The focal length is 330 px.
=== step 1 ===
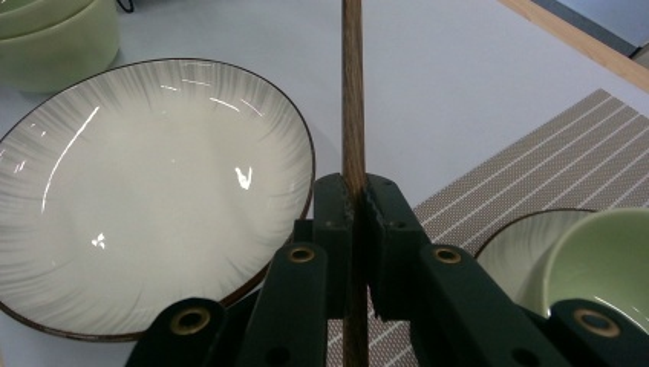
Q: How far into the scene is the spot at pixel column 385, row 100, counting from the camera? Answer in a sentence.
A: The spot at pixel column 385, row 100 is at a depth of 11.0in.
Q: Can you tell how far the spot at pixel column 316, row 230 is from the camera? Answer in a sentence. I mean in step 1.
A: The spot at pixel column 316, row 230 is at a depth of 3.0in.
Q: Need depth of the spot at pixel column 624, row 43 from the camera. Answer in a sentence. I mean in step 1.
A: The spot at pixel column 624, row 43 appears at a camera distance of 53.5in.
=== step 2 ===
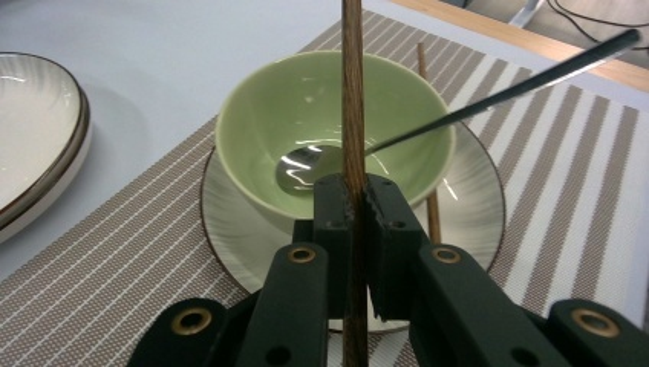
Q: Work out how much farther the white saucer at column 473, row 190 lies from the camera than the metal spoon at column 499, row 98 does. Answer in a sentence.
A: Depth-wise, the white saucer at column 473, row 190 exceeds the metal spoon at column 499, row 98 by 2.2in.
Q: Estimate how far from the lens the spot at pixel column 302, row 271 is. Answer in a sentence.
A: From the lens, the spot at pixel column 302, row 271 is about 2.6in away.
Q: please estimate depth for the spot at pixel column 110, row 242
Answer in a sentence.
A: Seen from the camera, the spot at pixel column 110, row 242 lies at a depth of 8.2in.
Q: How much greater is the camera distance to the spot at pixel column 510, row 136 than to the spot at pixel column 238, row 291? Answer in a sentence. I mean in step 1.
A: Compared with the spot at pixel column 238, row 291, the spot at pixel column 510, row 136 is farther from the lens by 4.7in.
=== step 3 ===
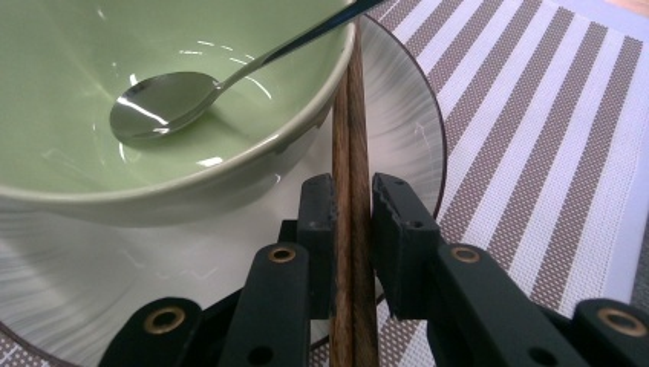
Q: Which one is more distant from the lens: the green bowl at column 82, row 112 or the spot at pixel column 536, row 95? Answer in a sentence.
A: Seen from the camera, of the green bowl at column 82, row 112 and the spot at pixel column 536, row 95 the further one is the spot at pixel column 536, row 95.
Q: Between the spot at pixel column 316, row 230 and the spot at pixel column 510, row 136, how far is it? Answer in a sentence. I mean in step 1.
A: The segment joining the spot at pixel column 510, row 136 and the spot at pixel column 316, row 230 has a length of 9.7in.
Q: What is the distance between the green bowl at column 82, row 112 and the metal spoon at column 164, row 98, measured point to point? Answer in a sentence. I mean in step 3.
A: The distance separating the green bowl at column 82, row 112 and the metal spoon at column 164, row 98 is roughly 1.3in.
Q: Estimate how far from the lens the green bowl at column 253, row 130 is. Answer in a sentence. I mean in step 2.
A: The picture puts the green bowl at column 253, row 130 at a depth of 8.0in.
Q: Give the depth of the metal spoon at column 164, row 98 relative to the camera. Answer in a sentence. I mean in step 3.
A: The metal spoon at column 164, row 98 has a depth from the camera of 5.5in.
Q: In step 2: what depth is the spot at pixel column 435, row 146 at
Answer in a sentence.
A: The distance from the camera to the spot at pixel column 435, row 146 comes out to 6.9in.
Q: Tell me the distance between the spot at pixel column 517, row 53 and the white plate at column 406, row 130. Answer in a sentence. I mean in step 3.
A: The distance separating the spot at pixel column 517, row 53 and the white plate at column 406, row 130 is roughly 4.6in.
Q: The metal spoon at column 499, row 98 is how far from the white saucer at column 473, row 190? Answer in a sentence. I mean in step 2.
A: Going straight from the white saucer at column 473, row 190 to the metal spoon at column 499, row 98 covers 2.9in.
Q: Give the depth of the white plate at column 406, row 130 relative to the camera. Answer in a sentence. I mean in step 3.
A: The distance from the camera to the white plate at column 406, row 130 is 5.7in.
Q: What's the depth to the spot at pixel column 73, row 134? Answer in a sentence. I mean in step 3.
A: Relative to the camera, the spot at pixel column 73, row 134 sits at a depth of 5.1in.
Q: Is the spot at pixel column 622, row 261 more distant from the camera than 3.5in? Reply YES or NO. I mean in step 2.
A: YES
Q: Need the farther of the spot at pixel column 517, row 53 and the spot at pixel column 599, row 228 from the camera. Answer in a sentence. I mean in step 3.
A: For the spot at pixel column 517, row 53 versus the spot at pixel column 599, row 228, the deeper object is the spot at pixel column 517, row 53.
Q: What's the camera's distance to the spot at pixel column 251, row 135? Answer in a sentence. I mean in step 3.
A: The estimated depth of the spot at pixel column 251, row 135 from the camera is 5.7in.
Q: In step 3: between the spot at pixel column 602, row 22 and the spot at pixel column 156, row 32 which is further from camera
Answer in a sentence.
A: Seen from the camera, of the spot at pixel column 602, row 22 and the spot at pixel column 156, row 32 the further one is the spot at pixel column 602, row 22.
